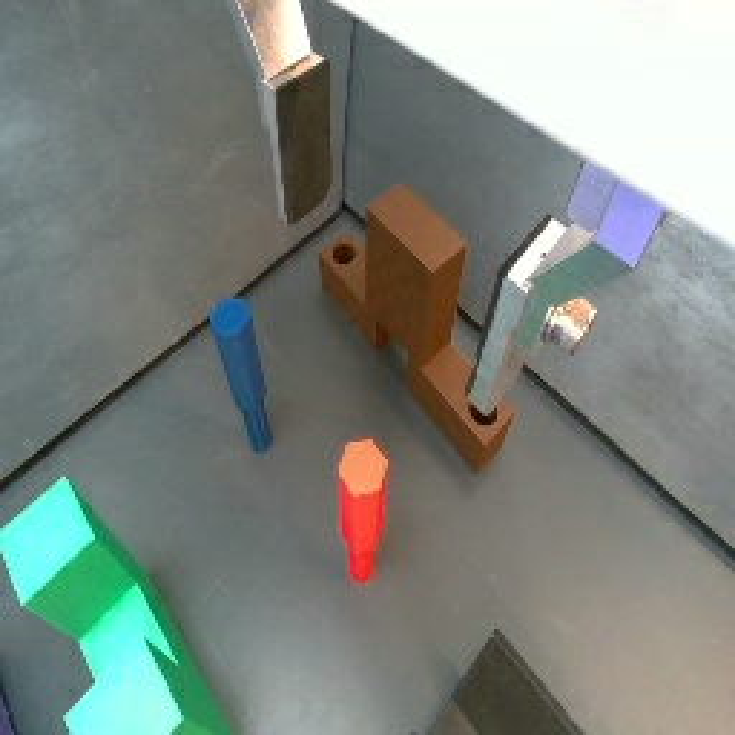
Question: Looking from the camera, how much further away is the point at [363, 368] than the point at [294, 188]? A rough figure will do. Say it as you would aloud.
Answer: Twenty-one centimetres

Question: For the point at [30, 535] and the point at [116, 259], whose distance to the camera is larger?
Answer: The point at [116, 259]

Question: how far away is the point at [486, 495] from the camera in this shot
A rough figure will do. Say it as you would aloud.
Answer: Thirty centimetres

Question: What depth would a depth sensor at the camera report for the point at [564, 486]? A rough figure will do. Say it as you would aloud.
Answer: Thirty-one centimetres

